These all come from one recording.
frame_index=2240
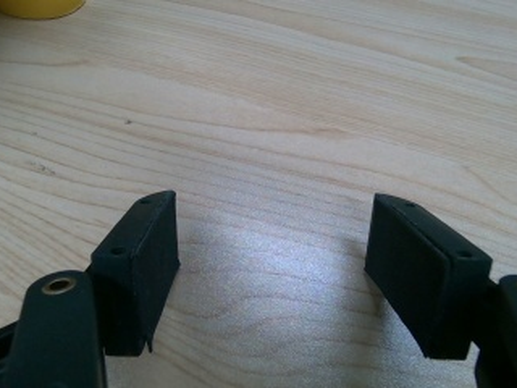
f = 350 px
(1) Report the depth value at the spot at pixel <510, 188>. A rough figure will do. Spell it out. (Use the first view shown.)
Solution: One hundred twenty-seven millimetres.
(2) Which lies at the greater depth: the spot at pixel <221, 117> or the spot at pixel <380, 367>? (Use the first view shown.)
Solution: The spot at pixel <221, 117>.
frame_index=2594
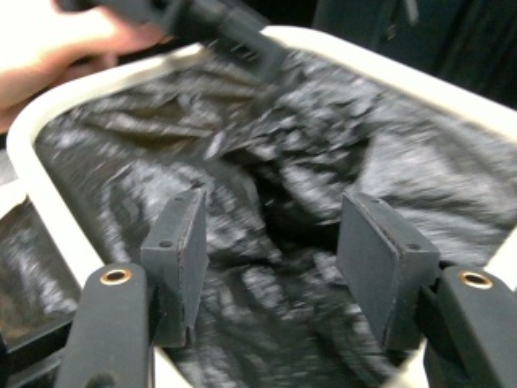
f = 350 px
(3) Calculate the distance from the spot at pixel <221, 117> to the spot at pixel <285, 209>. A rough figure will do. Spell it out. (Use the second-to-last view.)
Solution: Forty-six millimetres.
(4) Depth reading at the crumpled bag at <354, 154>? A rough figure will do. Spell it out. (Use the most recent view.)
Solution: One hundred thirty-seven millimetres.
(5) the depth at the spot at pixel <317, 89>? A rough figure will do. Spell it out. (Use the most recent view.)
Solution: One hundred sixty-two millimetres.
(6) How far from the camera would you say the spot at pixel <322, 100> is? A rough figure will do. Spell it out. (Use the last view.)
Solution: One hundred fifty-eight millimetres.
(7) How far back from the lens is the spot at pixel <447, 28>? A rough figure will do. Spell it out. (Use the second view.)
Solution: One thousand six hundred fifty-four millimetres.
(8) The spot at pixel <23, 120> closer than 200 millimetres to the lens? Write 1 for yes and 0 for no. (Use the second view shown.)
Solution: 1
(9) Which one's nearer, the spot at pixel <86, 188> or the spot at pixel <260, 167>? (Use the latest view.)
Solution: The spot at pixel <86, 188>.
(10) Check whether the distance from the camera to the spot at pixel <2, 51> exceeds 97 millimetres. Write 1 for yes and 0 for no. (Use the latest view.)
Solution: 1
